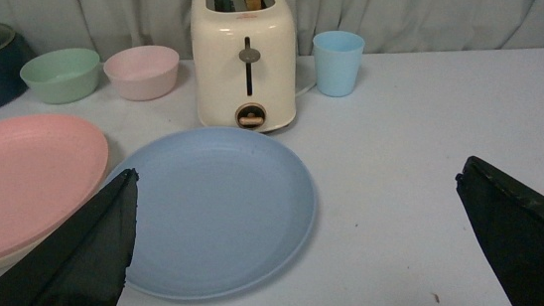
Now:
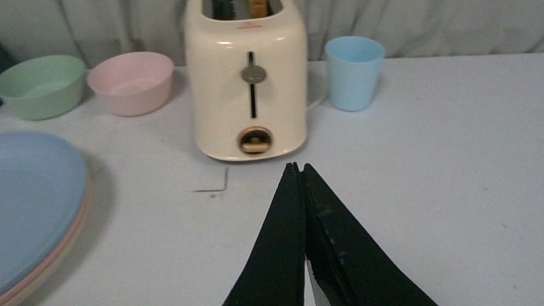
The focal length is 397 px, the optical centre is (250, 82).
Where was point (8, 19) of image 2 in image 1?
[32, 15]
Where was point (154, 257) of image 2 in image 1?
[165, 208]
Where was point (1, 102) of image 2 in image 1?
[26, 88]
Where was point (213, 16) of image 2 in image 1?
[215, 10]
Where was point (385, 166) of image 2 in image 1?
[363, 140]
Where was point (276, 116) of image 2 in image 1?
[269, 94]
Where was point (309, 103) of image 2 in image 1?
[298, 88]
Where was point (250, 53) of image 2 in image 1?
[247, 38]
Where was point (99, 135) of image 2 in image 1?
[114, 116]
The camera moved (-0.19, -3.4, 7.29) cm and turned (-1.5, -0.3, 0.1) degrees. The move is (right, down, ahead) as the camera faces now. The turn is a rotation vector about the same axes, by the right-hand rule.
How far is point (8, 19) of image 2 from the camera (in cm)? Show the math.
In image 1: (32, 15)
Lens distortion: small
Without the rotation = (32, 15) rotated by (1.5, 0.3, -0.1) degrees = (34, 5)
Disparity in x = 34 − 8 = 26 px
Pixels from centre = 34 − 250 = -216 px
Depth = (focal length × move right − pixels from centre × move ahead) ÷ disparity = (397 × (-0.19) − (-216) × 7.29) ÷ 26 = (-75.43 − (-1574.64)) ÷ 26 = 1499.21 ÷ 26 = 57.7 cm
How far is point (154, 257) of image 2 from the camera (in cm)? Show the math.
In image 1: (165, 208)
Lens distortion: small
Without the rotation = (165, 208) rotated by (1.5, 0.3, -0.1) degrees = (168, 197)
Disparity in y = 197 − 257 = -60 px
Pixels from centre = 197 − 82 = 115 px
Depth = (focal length × move down − pixels from centre × move ahead) ÷ disparity = (397 × (-3.4) − 115 × 7.29) ÷ (-60) = (-1349.8 − 838.35) ÷ (-60) = -2188.15 ÷ (-60) = 36.5 cm
